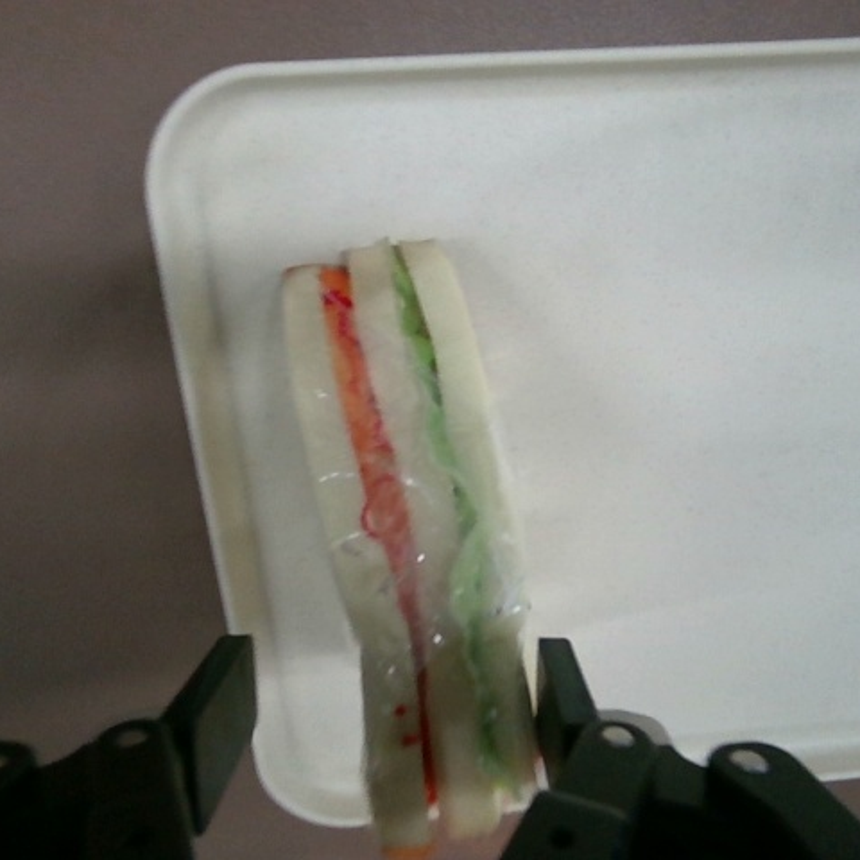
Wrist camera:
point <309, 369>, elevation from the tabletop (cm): 5.7
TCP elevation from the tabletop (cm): 8.1
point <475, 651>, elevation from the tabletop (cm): 9.8
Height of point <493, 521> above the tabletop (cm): 8.2
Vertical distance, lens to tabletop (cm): 21.6
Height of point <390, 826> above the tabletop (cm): 11.1
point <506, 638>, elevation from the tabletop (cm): 9.6
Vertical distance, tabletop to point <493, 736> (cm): 10.5
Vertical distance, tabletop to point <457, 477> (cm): 7.7
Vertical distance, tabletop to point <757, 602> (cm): 0.0
